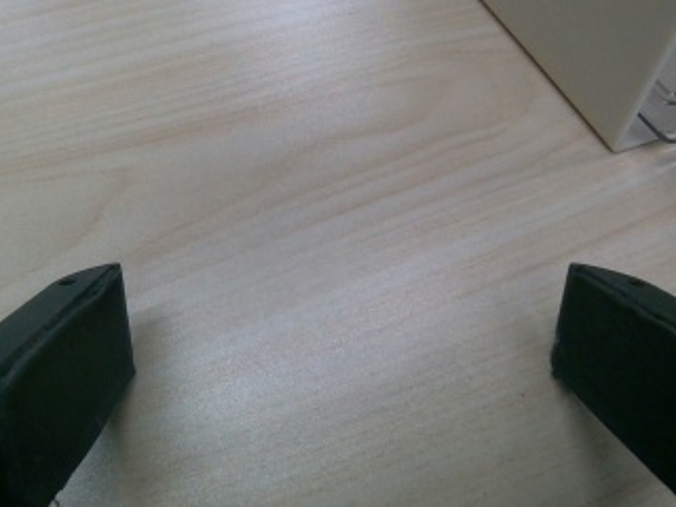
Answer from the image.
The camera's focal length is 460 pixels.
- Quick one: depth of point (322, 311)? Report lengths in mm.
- 135 millimetres
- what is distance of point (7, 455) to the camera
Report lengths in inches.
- 2 inches
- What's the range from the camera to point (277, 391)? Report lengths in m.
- 0.12 metres
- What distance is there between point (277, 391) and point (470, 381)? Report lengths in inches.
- 2 inches
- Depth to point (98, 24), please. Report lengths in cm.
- 19 centimetres
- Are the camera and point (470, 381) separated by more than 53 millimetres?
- Yes
